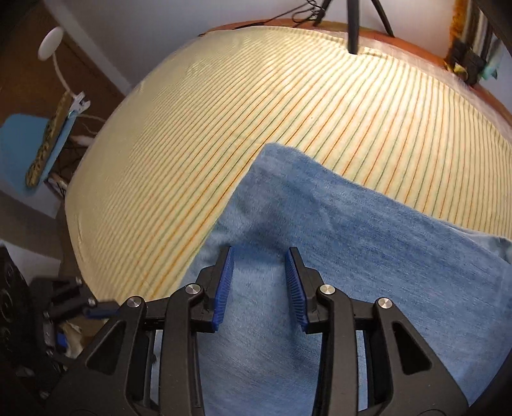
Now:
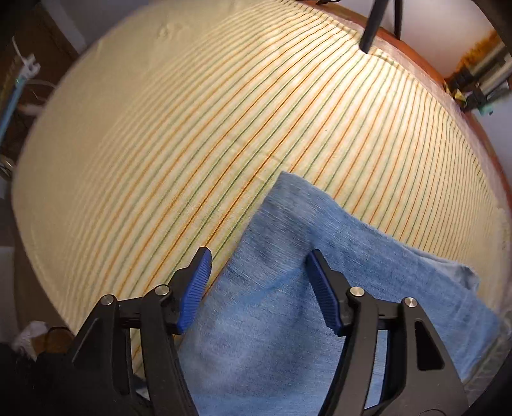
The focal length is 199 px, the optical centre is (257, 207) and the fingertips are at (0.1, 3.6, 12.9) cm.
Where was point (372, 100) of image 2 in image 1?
[357, 88]
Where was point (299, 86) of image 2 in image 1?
[290, 91]
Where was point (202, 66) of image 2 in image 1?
[217, 91]
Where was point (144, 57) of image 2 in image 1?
[177, 91]
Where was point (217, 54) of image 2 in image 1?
[228, 81]
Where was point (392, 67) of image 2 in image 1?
[381, 59]
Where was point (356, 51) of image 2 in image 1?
[343, 54]
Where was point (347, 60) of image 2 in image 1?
[334, 62]
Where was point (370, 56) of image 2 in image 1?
[358, 55]
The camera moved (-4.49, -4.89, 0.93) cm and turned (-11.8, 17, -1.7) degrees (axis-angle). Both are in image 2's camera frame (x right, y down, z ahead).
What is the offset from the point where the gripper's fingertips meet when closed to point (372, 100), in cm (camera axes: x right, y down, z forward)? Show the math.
In image 1: (357, 88)
Lens distortion: noticeable, but triangulation still works here
Without the rotation = (357, 88) rotated by (11.8, -17, 1.7) degrees = (304, 44)
Shift in x = 304 - 372 = -68 px
Pixels from centre = 304 - 257 = 47 px
Depth = (focal length * move right - pixels from centre * move ahead) / shift = (199 * (-4.49) - 47 * 0.93) / (-68) = (-893.51 - 43.71) / (-68) = -937.22 / (-68) = 13.8 cm
Right of the camera ~ 10.3 cm
Down from the camera ~ -9.6 cm
From the fingertips = (right, down, depth) - fingertips = (10.3, -9.6, 13.8) - (0.1, 3.6, 12.9) = (10.2, -13.2, 0.9) cm
Is that point where the fingertips would close? no
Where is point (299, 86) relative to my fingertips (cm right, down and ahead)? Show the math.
In image 1: (290, 91)
Lens distortion: noticeable, but triangulation still works here
Without the rotation = (290, 91) rotated by (11.8, -17, 1.7) degrees = (235, 29)
Shift in x = 235 - 299 = -64 px
Pixels from centre = 235 - 257 = -22 px
Depth = (focal length * move right - pixels from centre * move ahead) / shift = (199 * (-4.49) - (-22) * 0.93) / (-64) = (-893.51 - (-20.46)) / (-64) = -873.05 / (-64) = 13.6 cm
Right of the camera ~ 3.3 cm
Down from the camera ~ -9.6 cm
From the fingertips = (right, down, depth) - fingertips = (3.3, -9.6, 13.6) - (0.1, 3.6, 12.9) = (3.2, -13.2, 0.7) cm
Is that point where the fingertips would close? no
